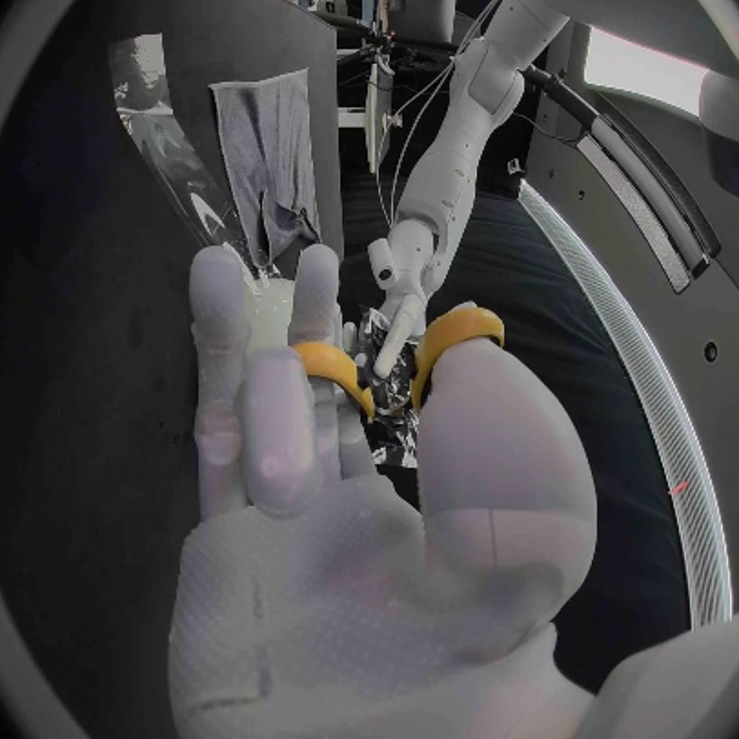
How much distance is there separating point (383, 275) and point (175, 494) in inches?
12.64

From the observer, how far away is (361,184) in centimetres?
211.4

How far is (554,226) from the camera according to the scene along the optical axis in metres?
1.69

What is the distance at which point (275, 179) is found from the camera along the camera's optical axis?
34.4 cm

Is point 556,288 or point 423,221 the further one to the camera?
point 556,288

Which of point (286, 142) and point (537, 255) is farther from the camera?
point (537, 255)

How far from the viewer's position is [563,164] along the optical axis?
4.863 feet

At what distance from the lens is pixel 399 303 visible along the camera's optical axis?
0.30m

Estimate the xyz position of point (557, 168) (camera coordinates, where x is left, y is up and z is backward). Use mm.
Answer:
(-1734, 1500, -1563)

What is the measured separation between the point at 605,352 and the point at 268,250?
1.85 metres

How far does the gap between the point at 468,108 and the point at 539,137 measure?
2698 millimetres

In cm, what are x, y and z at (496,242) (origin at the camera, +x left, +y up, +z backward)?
(-98.7, 79.6, -167.3)

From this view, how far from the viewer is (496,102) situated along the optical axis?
10.56 inches

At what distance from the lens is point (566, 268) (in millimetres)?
1567

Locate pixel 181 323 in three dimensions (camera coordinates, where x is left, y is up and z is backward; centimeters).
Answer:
(20.2, 3.8, -21.8)

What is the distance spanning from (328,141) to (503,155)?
2576mm

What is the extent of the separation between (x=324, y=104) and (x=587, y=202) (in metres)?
2.07

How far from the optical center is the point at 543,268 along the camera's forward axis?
1537 mm

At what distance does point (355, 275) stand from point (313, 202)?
862 millimetres

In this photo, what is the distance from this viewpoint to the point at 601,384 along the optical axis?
1017mm

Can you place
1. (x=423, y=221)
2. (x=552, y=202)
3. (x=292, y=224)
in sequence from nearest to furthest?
(x=423, y=221)
(x=292, y=224)
(x=552, y=202)

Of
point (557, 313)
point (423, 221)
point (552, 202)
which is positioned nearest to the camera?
point (423, 221)

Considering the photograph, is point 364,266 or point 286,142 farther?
point 364,266
